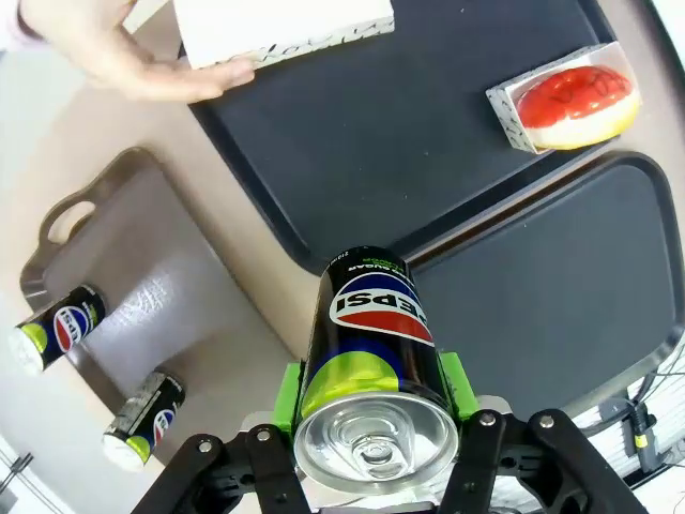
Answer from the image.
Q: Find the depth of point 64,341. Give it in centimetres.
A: 29.9
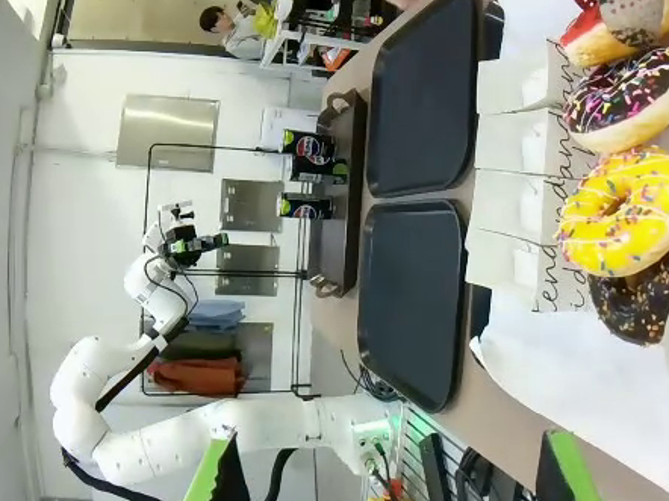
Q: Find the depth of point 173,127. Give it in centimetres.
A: 448.3
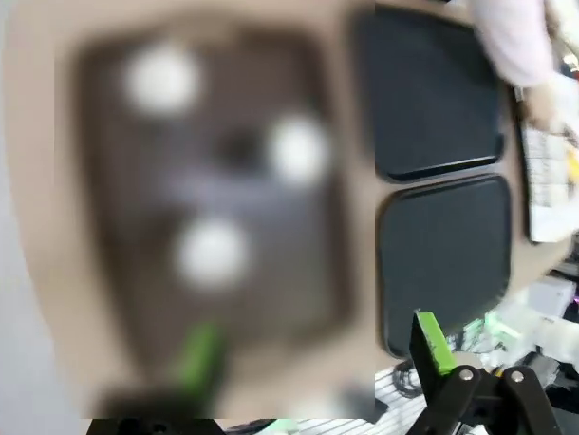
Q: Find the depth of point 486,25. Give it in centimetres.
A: 37.9
